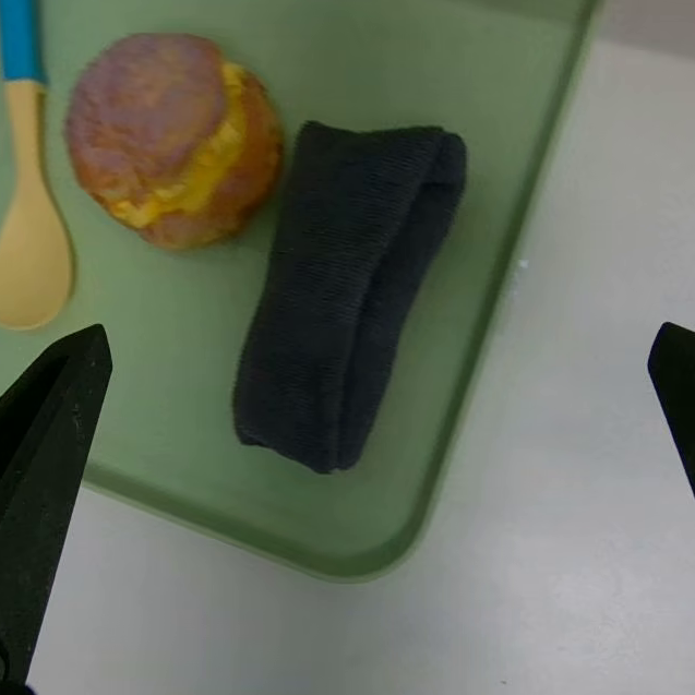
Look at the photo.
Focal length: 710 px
Query: How should the yellow spoon at [27, 287] be displaced, using the camera's left/right, up/down and forward/back directions, so that it sits where the bun at [172, 129] is?
Result: Right 7.6cm; up 4.4cm; back 6.8cm.
Query: Must the blue handle at [18, 31] go left or right to be in the horizontal centre of the picture?
Result: Right.
Query: Does the bun at [172, 129] span less than 20cm in width? Yes or no?
Result: Yes.
Query: In the wrist camera image, which vertical direction is the blue handle at [18, 31] from the yellow spoon at [27, 287]? Reply with down or up.
Result: Up.
